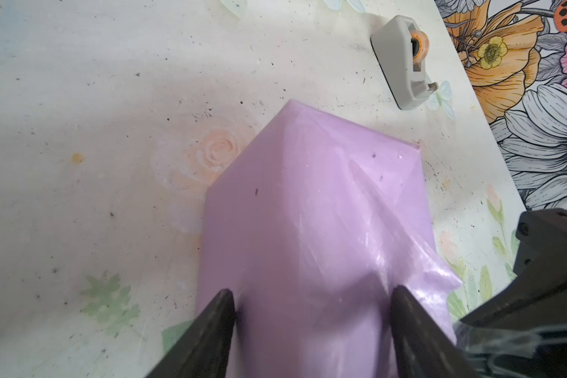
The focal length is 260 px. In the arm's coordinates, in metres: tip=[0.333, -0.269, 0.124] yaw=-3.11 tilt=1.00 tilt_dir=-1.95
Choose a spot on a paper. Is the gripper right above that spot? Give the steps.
Paper: pixel (313, 222)
Spot straight below the gripper: (311, 306)
Offset right in the picture ≈ -0.011 m
Offset up in the picture ≈ 0.024 m
Picture right, in the arm's axes = (cos(yaw), sin(yaw)) = (cos(-3.11), sin(-3.11)) = (-1.000, -0.032)
Picture up, in the arm's axes = (-sin(yaw), cos(yaw)) = (0.032, -1.000)
Move = offset right × picture right + offset up × picture up = -0.011 × (-1.000, -0.032) + 0.024 × (0.032, -1.000) = (0.012, -0.024) m
New position = tip + move = (0.333, -0.269) + (0.012, -0.024) = (0.345, -0.293) m
Length of the move = √(0.012² + (-0.024)²) = 0.027 m
Lined up (within 0.02 m)? 0.027 ≥ 0.02, so no
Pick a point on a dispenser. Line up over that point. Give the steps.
Dispenser: pixel (401, 60)
Spot straight below the gripper: (311, 306)
Offset right in the picture ≈ 0.198 m
Offset up in the picture ≈ 0.269 m
Picture right, in the arm's axes = (cos(yaw), sin(yaw)) = (cos(-3.11), sin(-3.11)) = (-1.000, -0.032)
Picture up, in the arm's axes = (-sin(yaw), cos(yaw)) = (0.032, -1.000)
Move = offset right × picture right + offset up × picture up = 0.198 × (-1.000, -0.032) + 0.269 × (0.032, -1.000) = (-0.189, -0.275) m
New position = tip + move = (0.333, -0.269) + (-0.189, -0.275) = (0.144, -0.544) m
Length of the move = √((-0.189)² + (-0.275)²) = 0.334 m
Already lined up (within 0.02 m)? 0.334 ≥ 0.02, so no
